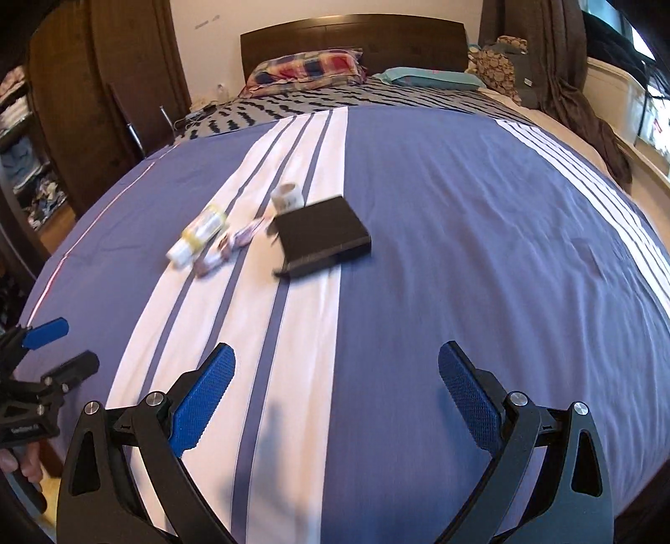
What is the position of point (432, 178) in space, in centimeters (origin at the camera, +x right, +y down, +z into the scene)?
(13.2, -13.0, 30.8)

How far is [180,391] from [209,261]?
0.603 ft

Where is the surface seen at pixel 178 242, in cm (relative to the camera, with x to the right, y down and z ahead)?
(-17.3, -3.7, 24.9)

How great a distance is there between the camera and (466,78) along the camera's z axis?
96.2 centimetres

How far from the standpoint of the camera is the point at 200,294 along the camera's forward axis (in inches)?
8.72

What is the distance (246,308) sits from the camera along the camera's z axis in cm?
20.3

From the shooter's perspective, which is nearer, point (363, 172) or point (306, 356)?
point (306, 356)

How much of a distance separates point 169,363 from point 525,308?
0.955 ft

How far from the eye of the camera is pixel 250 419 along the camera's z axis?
0.139 meters

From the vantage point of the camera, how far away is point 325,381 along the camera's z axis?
153 mm

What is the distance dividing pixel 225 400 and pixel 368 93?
3.645 feet

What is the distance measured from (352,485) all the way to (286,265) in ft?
0.541

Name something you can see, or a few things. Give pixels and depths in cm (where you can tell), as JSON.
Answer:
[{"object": "bed", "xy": [460, 234], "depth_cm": 22.9}, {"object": "white wall", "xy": [209, 50]}]

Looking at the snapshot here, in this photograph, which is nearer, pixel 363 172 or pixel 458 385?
pixel 458 385

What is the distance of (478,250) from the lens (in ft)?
0.690

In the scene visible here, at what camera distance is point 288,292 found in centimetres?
20.9

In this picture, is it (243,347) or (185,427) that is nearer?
(185,427)

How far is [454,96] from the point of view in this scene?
2.819 ft
